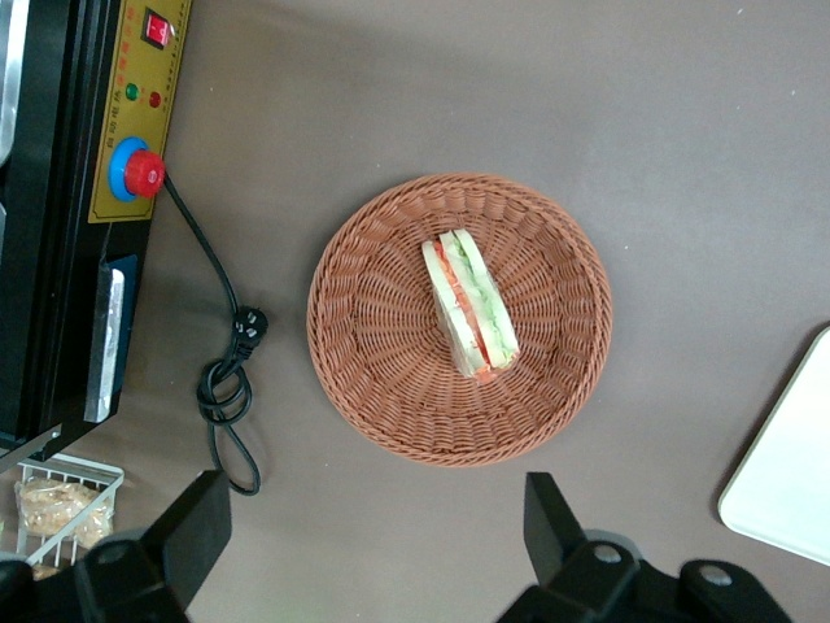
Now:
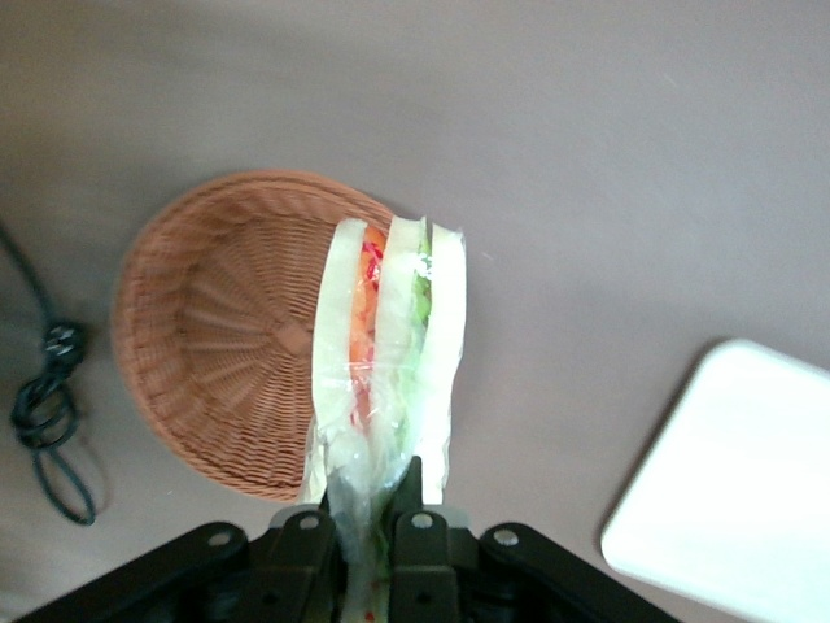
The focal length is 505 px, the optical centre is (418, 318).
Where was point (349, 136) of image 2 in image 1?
[511, 145]
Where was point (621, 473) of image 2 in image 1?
[738, 442]
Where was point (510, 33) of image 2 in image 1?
[654, 55]
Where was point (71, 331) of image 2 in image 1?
[255, 317]
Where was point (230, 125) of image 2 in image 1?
[407, 135]
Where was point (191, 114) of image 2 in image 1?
[374, 127]
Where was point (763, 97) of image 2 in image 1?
out of view
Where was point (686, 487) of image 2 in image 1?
[799, 455]
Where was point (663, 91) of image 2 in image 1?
[787, 102]
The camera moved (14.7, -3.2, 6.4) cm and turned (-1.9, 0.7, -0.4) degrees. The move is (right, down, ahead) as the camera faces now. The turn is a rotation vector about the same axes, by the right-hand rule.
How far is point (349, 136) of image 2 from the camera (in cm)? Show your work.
In image 1: (511, 145)
Lens distortion: small
Corrected for the turn = (511, 145) rotated by (1.9, -0.7, 0.4) degrees = (507, 127)
Disparity in x = 507 − 349 = 158 px
Pixels from centre = 507 − 418 = 89 px
Depth = (focal length × move right − pixels from centre × move ahead) ÷ disparity = (505 × 14.7 − 89 × 6.4) ÷ 158 = (7423.5 − 569.6) ÷ 158 = 6853.9 ÷ 158 = 43.4 cm
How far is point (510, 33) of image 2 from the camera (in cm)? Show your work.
In image 1: (654, 55)
Lens distortion: small
Corrected for the turn = (654, 55) rotated by (1.9, -0.7, 0.4) degrees = (653, 37)
Disparity in x = 653 − 510 = 143 px
Pixels from centre = 653 − 418 = 235 px
Depth = (focal length × move right − pixels from centre × move ahead) ÷ disparity = (505 × 14.7 − 235 × 6.4) ÷ 143 = (7423.5 − 1504) ÷ 143 = 5919.5 ÷ 143 = 41.4 cm
